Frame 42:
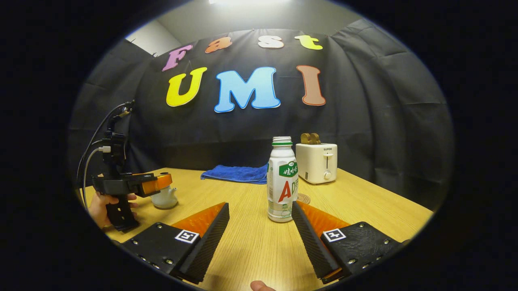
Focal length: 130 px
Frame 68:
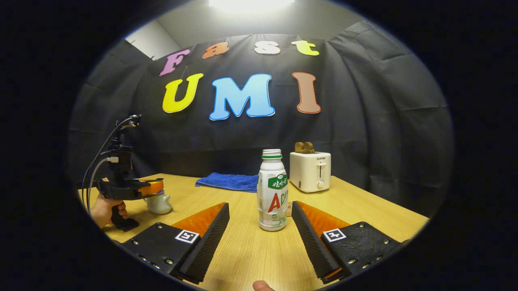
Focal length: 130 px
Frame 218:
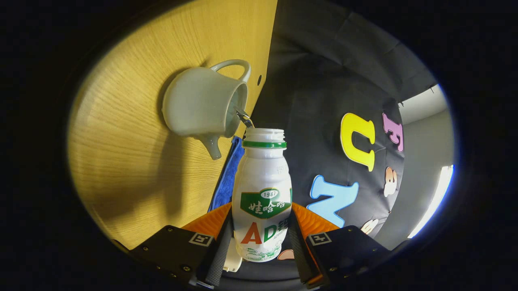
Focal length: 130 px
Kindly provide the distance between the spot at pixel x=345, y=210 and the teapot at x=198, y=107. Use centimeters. Looks like 67.2 centimetres.
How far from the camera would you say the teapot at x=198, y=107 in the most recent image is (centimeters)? Estimated at 8.3 centimetres.
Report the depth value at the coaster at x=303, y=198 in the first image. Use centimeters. Approximately 33.3 centimetres.
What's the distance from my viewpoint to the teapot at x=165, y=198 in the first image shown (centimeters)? Around 24.7 centimetres.
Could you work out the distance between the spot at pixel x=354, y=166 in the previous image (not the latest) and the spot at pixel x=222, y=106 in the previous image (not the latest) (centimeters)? 81.1 centimetres or so.
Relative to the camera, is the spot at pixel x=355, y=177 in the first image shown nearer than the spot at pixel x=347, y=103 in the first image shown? yes
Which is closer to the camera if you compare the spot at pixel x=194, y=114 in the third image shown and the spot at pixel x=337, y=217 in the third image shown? It looks like the spot at pixel x=194, y=114 in the third image shown is nearer.
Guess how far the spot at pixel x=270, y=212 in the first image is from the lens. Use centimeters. The spot at pixel x=270, y=212 in the first image sits about 25.0 centimetres away.
